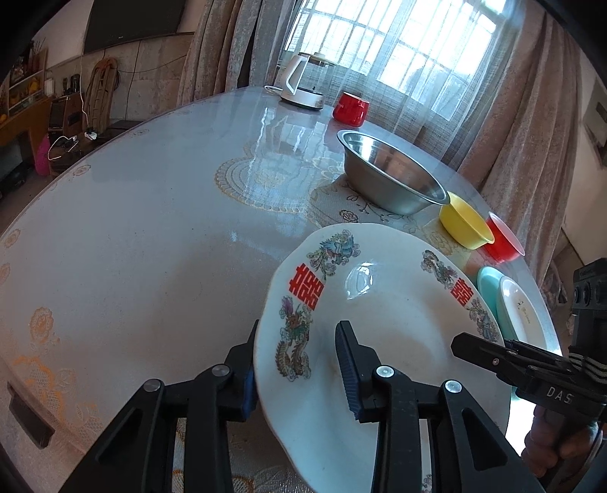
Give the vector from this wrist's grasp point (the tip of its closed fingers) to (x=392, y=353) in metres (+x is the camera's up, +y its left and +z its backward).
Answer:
(-0.023, -0.059, -0.006)

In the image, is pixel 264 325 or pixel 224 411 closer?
pixel 224 411

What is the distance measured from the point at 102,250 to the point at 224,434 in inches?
5.97

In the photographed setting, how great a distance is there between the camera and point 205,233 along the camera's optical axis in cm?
16.3

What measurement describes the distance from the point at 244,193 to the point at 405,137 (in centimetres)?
110.1

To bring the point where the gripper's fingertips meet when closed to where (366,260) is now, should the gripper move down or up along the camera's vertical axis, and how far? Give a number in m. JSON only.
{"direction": "up", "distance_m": 0.038}

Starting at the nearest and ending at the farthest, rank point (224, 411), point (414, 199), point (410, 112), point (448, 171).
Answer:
point (224, 411)
point (414, 199)
point (448, 171)
point (410, 112)

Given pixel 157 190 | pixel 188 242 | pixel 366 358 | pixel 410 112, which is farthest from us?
pixel 410 112

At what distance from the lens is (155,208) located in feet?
0.533

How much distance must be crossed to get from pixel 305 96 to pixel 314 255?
0.599 meters

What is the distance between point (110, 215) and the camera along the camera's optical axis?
0.143 metres

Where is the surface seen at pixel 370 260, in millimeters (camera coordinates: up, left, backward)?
(3, -49, -162)

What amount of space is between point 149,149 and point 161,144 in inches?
0.74

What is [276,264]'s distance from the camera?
0.165 meters

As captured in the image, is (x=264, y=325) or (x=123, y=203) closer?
(x=264, y=325)

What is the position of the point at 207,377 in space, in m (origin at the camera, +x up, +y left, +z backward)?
(-0.041, 0.034, -0.072)

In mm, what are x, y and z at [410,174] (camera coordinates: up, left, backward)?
(142, -171, -320)

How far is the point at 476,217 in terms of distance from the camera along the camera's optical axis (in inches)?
12.75

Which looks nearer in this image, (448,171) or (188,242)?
(188,242)

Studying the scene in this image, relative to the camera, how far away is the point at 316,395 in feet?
0.314

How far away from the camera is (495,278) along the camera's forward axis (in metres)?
0.268

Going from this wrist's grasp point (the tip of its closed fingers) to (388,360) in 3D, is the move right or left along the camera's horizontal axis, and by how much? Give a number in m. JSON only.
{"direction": "right", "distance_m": 0.055}

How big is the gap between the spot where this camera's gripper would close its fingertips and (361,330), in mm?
40

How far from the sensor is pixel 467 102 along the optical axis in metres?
0.725

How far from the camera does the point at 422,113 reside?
0.851 meters

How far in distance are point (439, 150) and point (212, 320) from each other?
127.9cm

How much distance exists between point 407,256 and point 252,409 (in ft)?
0.507
